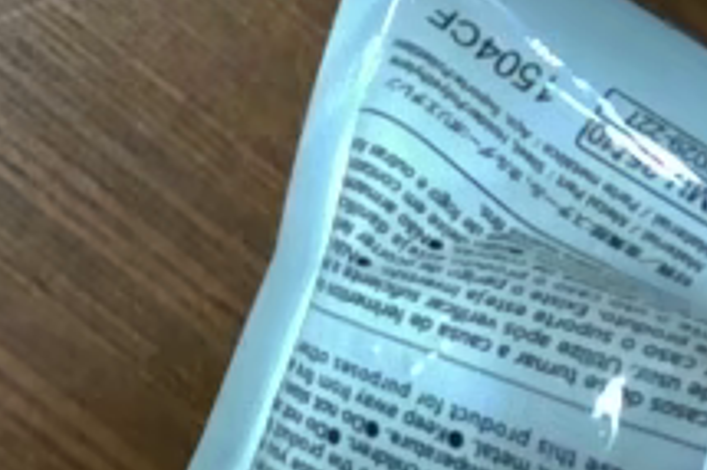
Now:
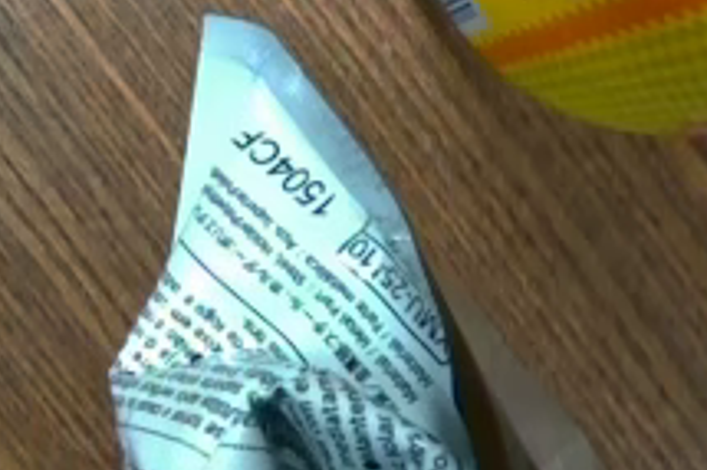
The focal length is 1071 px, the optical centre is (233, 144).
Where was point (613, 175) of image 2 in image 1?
out of view
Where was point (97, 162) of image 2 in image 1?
out of view
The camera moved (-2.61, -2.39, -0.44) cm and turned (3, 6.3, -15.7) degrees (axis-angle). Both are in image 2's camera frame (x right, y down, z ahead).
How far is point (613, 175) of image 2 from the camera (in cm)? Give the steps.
Same point in image 1: out of view, so can't triangulate
Depth by eye ~ 12.2 cm
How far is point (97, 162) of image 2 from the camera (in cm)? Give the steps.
Same point in image 1: out of view, so can't triangulate
Depth by eye ~ 11.7 cm
